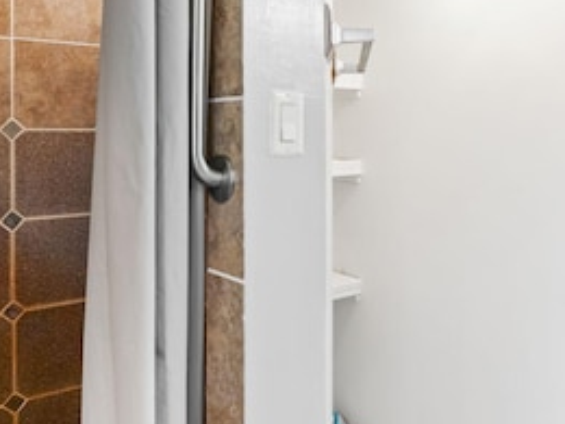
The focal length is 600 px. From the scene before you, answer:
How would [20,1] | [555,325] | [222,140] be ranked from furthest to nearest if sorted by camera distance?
[20,1], [555,325], [222,140]

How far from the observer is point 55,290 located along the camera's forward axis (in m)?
2.17

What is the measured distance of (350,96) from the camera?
88.7 inches

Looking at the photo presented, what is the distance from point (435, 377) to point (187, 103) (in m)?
1.40

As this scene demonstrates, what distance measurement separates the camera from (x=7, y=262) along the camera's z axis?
6.78 ft

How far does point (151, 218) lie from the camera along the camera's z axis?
101 cm

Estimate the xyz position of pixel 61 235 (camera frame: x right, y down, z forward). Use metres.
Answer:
(-0.77, 0.07, 2.16)

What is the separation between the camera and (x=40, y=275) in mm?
2135

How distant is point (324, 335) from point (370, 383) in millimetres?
1267

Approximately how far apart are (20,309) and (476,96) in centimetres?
166

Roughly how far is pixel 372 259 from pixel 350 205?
8.9 inches

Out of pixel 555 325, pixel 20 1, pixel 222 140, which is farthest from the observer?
pixel 20 1

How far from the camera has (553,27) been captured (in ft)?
5.17

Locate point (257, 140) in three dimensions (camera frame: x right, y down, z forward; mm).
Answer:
(-40, -128, 1023)

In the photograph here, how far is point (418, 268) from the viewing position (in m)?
2.05

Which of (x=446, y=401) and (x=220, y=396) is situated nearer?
(x=220, y=396)

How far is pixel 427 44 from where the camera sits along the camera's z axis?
76.0 inches

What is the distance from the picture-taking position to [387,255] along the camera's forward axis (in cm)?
217

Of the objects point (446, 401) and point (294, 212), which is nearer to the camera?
point (294, 212)

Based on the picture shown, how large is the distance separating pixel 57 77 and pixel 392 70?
1.18 metres

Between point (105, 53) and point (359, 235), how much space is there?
146 centimetres

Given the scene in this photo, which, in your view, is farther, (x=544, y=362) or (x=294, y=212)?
(x=544, y=362)

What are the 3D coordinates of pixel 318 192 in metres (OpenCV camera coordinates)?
(0.07, -0.04, 1.09)
